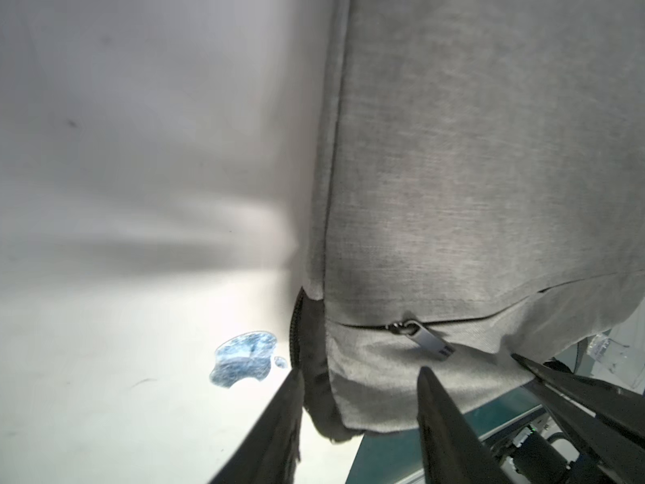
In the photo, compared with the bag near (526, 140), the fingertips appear lower.
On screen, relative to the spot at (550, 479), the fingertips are higher.
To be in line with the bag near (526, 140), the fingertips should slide 6.5 centimeters to the right.
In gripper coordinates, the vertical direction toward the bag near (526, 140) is up.
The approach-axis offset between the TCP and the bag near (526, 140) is 4.8 centimeters.
